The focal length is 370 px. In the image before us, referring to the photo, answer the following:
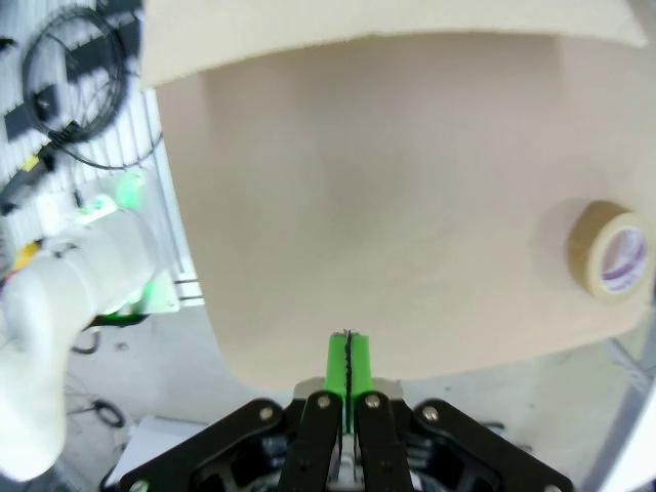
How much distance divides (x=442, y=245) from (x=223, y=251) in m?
0.233

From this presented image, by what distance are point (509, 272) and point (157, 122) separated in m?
0.513

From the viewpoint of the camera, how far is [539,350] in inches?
16.75

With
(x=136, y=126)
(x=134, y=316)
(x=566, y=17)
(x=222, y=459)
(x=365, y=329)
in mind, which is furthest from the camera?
(x=134, y=316)

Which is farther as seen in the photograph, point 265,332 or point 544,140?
point 265,332

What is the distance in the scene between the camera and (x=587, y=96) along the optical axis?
0.311 metres

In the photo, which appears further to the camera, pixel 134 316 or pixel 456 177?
pixel 134 316

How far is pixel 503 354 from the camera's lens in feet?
1.408

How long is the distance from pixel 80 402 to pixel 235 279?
7.057 ft

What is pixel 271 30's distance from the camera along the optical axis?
0.577 feet

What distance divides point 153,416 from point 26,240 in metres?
1.550

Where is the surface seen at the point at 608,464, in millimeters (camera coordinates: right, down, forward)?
(1992, 1499, 1799)

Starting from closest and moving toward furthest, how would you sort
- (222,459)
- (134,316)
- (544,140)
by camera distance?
(222,459) < (544,140) < (134,316)

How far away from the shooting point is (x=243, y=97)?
0.334m

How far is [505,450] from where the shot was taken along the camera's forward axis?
0.077 meters

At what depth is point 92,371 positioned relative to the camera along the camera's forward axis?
5.508 feet

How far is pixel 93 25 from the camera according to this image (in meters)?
0.412

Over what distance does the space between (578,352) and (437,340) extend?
151.9 cm

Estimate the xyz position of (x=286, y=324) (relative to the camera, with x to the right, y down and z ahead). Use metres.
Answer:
(-0.049, 0.080, 0.423)

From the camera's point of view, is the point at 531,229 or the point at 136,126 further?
the point at 136,126

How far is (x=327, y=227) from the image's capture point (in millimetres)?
379

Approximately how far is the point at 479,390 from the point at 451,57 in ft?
5.139

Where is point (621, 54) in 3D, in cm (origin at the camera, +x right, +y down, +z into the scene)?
(33.7, -23.0, 28.5)
